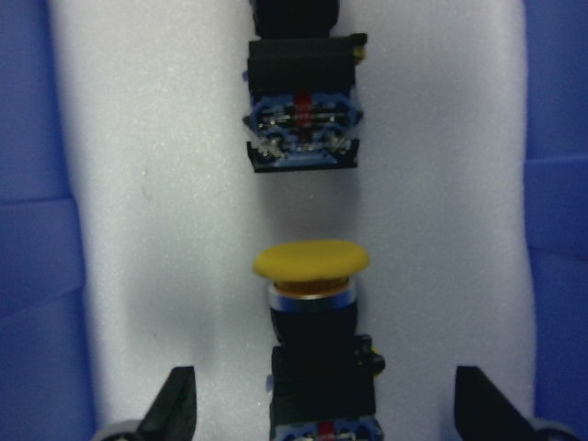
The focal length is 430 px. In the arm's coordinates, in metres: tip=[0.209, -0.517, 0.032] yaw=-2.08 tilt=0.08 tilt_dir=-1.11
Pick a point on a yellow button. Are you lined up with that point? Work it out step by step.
Yellow button: at (307, 261)
Spot straight below the gripper: (329, 375)
Error right in the picture: about -0.008 m
Error up in the picture: about 0.046 m
Picture right, in the arm's axes = (cos(yaw), sin(yaw)) = (cos(-2.08), sin(-2.08)) = (-0.487, -0.873)
Picture up, in the arm's axes = (-sin(yaw), cos(yaw)) = (0.873, -0.487)
Move = error right * picture right + error up * picture up = -0.008 * (-0.487, -0.873) + 0.046 * (0.873, -0.487) = (0.044, -0.015) m
Target = tip + move = (0.209, -0.517) + (0.044, -0.015) = (0.253, -0.532) m
Length of the move = sqrt(0.044^2 + (-0.015)^2) = 0.046 m
Lined up (within 0.02 m)? 0.046 >= 0.02, so no
